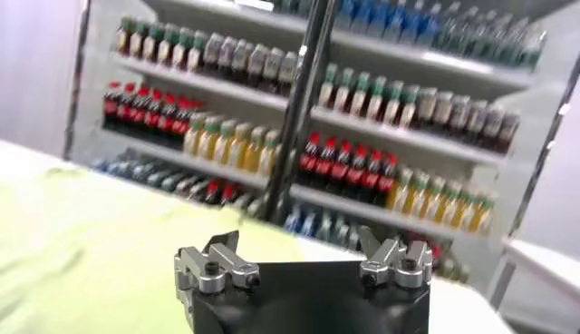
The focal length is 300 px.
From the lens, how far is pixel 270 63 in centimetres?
90.7

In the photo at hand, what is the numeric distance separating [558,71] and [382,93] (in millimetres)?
849

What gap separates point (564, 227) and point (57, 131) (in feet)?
8.78

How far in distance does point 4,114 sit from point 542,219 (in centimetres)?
282.3

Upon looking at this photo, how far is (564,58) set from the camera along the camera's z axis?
1153 mm

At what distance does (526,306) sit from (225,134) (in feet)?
5.43

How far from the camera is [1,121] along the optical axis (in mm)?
1592

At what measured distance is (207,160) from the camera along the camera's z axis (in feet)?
2.95

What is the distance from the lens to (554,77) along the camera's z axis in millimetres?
1188

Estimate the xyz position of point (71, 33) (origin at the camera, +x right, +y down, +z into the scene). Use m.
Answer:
(-1.130, -0.697, 1.514)

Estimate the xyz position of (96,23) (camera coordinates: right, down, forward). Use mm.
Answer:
(-914, -683, 1382)

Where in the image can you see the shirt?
(82, 227)

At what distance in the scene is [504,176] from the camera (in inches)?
50.54

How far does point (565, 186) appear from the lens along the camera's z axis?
143.9 cm

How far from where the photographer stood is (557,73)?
3.851ft
